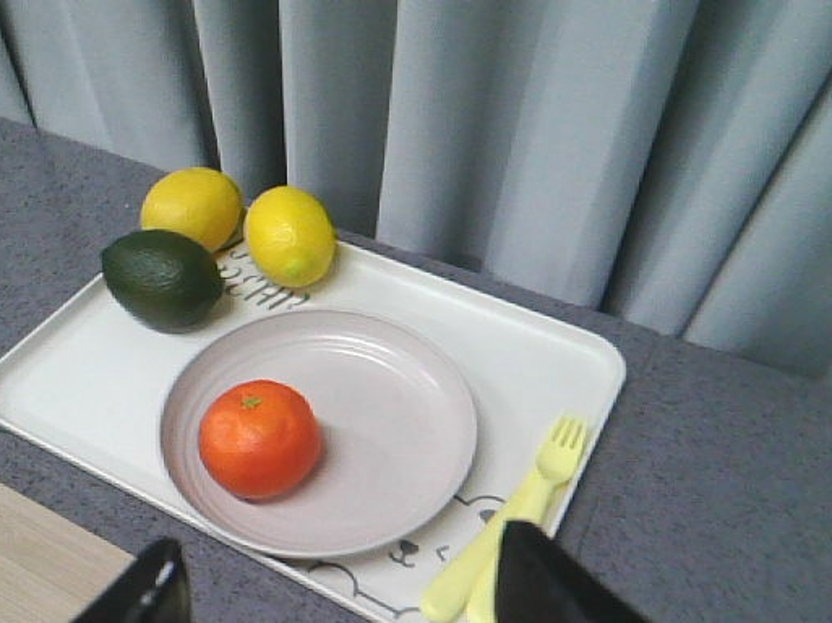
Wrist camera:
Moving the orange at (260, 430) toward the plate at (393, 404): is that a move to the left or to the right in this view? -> right
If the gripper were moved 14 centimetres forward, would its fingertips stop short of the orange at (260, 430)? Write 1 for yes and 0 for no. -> 1
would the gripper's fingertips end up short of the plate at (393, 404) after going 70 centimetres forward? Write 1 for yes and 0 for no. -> 0
